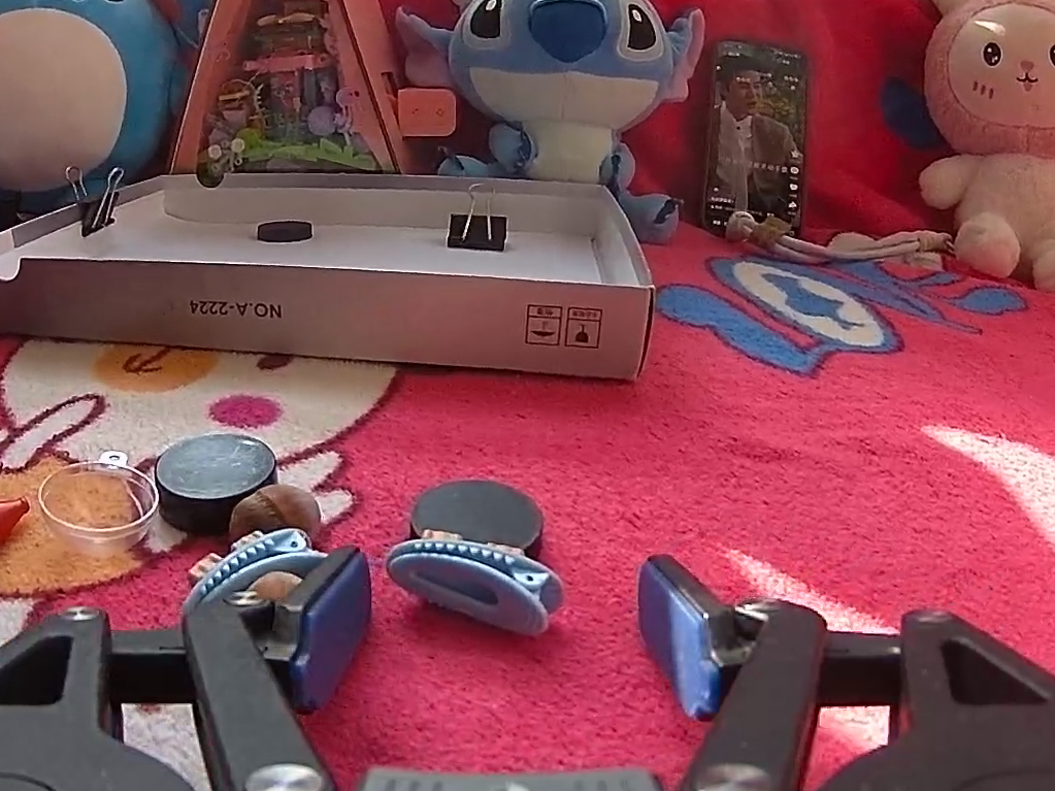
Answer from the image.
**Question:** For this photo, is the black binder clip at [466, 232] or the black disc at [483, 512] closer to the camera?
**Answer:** The black disc is in front.

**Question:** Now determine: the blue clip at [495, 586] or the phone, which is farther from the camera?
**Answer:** The more distant is the phone.

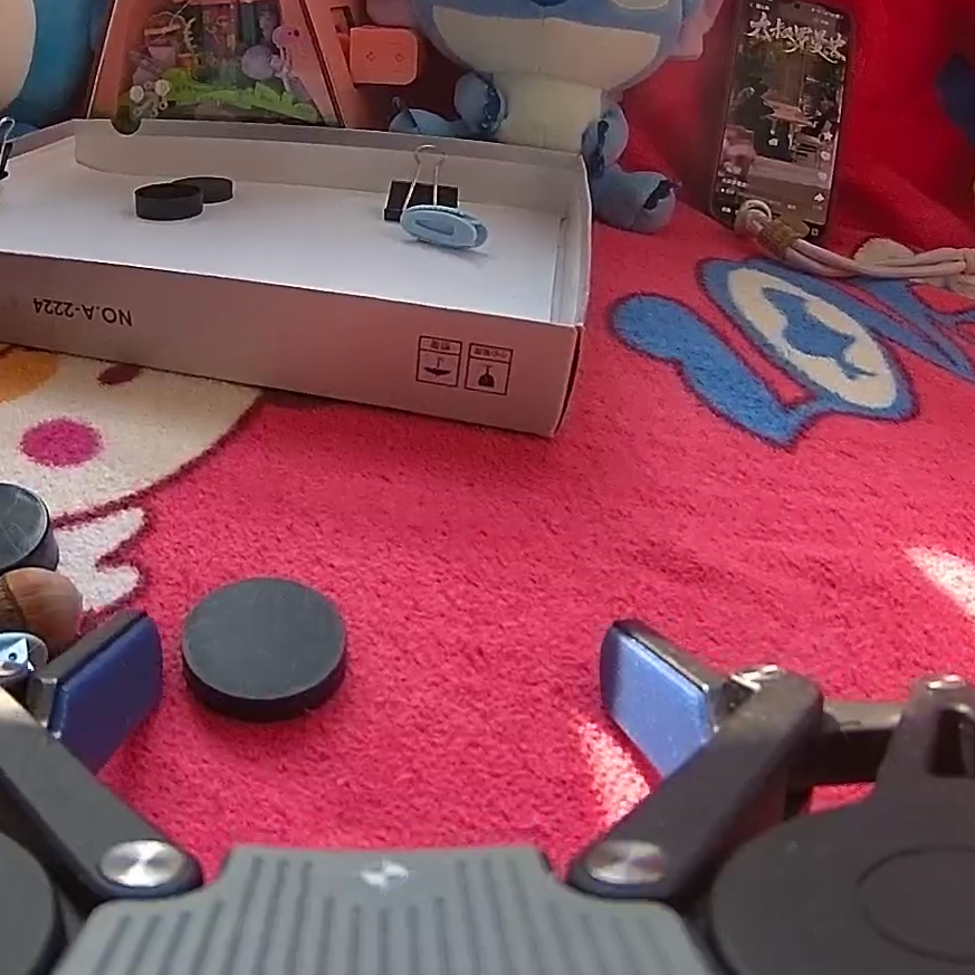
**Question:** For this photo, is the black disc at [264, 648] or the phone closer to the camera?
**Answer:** The black disc is in front.

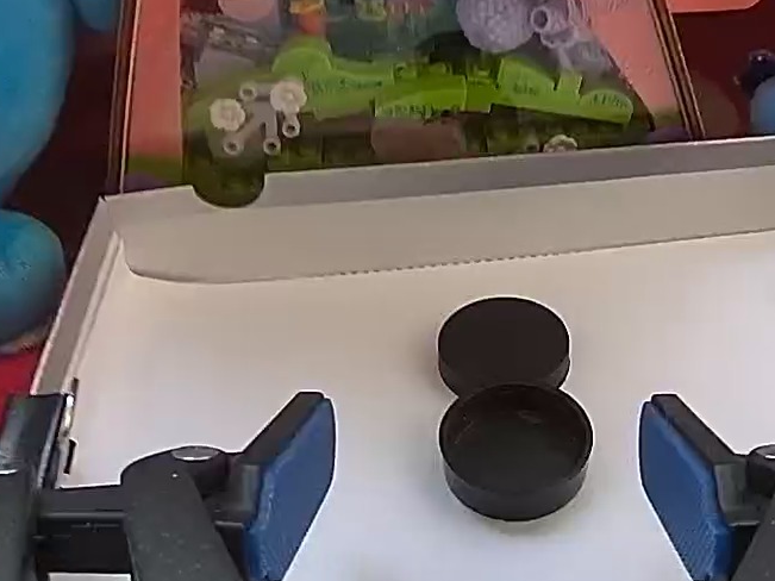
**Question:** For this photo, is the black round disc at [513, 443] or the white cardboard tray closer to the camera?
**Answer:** The black round disc is in front.

